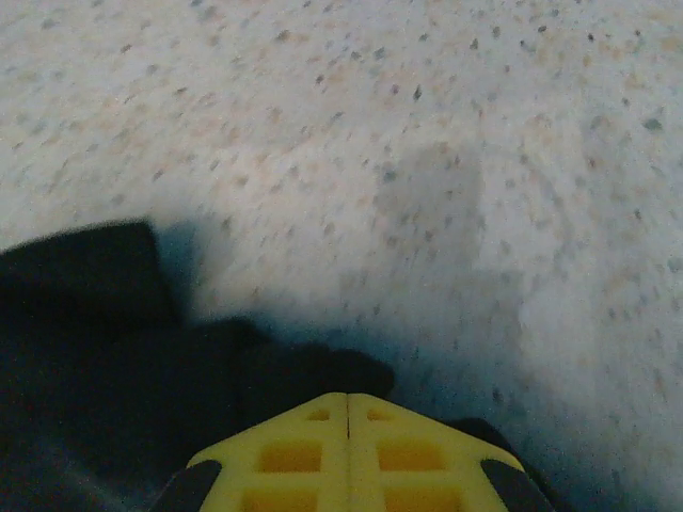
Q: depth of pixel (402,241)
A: 11.4 centimeters.
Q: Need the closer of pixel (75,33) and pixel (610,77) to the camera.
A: Pixel (610,77).
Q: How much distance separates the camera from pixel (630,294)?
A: 10.6 centimeters.
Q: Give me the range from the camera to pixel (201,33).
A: 11.5 centimeters.
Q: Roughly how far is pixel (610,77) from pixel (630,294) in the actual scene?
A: 5.4 centimeters.
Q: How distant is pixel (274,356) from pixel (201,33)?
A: 9.2 centimeters.
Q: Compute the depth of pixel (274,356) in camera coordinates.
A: 11.3 centimeters.
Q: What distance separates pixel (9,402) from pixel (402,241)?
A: 11.1 centimeters.
